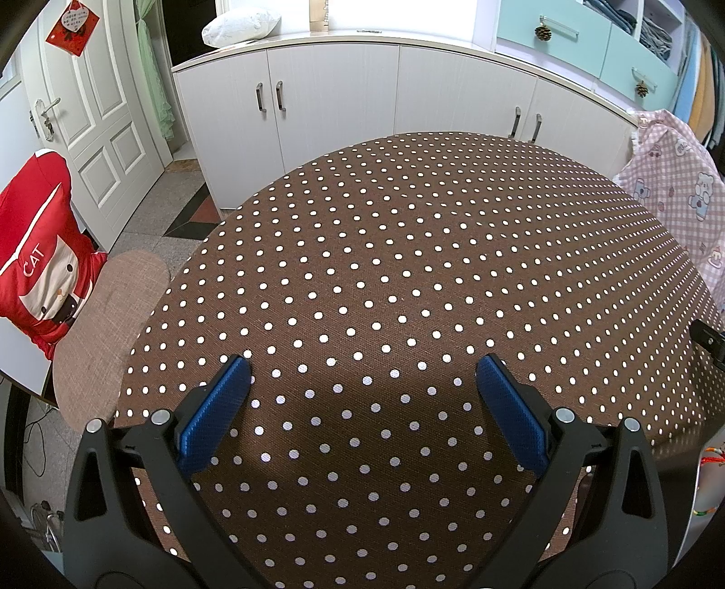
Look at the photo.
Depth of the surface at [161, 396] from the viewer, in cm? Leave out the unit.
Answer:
9.6
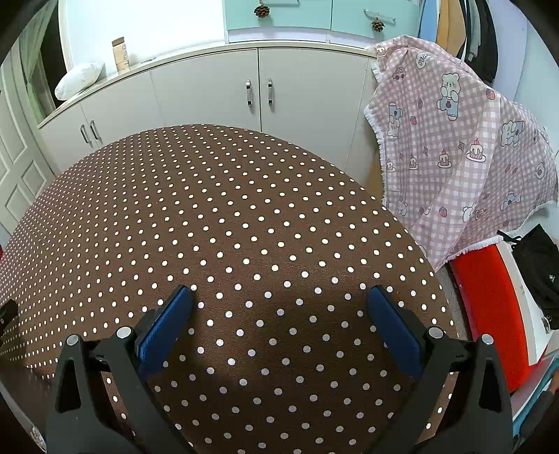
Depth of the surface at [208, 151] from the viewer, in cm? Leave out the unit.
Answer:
19.2
